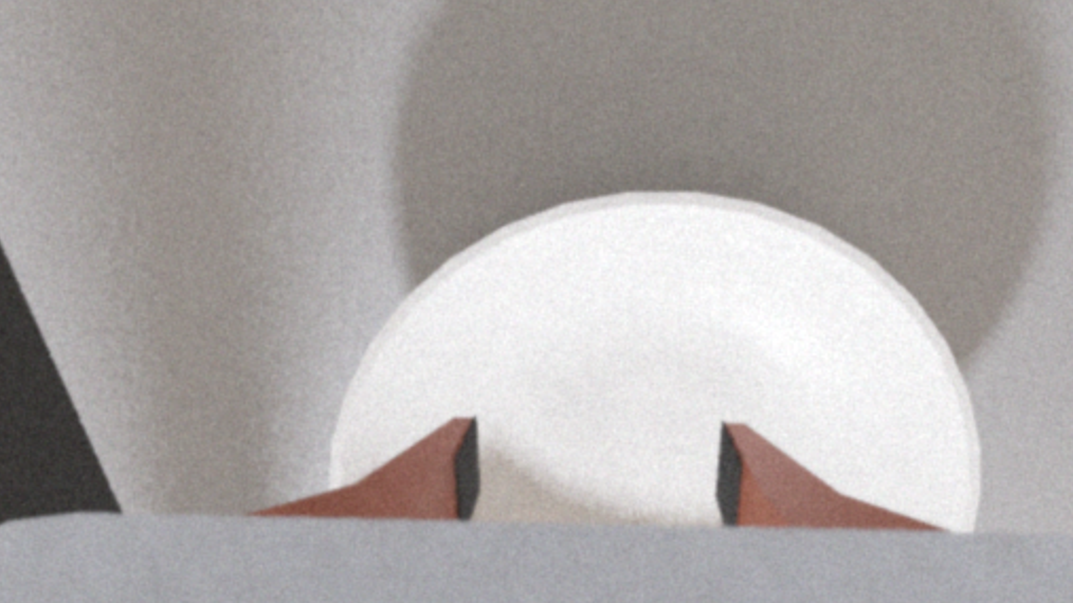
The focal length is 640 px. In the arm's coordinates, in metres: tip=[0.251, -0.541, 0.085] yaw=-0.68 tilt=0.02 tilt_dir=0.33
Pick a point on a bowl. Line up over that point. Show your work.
Bowl: at (661, 356)
Spot straight below the gripper: (597, 344)
Offset right in the image ≈ 0.020 m
Offset up in the image ≈ -0.003 m
Image right, in the arm's axes = (cos(yaw), sin(yaw)) = (cos(-0.68), sin(-0.68)) = (0.778, -0.629)
Image up, in the arm's axes = (-sin(yaw), cos(yaw)) = (0.629, 0.778)
Move = offset right × image right + offset up × image up = 0.020 × (0.778, -0.629) + (-0.003) × (0.629, 0.778) = (0.014, -0.015) m
New position = tip + move = (0.251, -0.541) + (0.014, -0.015) = (0.265, -0.556) m
Length of the move = √(0.014² + (-0.015)²) = 0.021 m
Lined up already (within 0.02 m)? 0.021 ≥ 0.02, so no
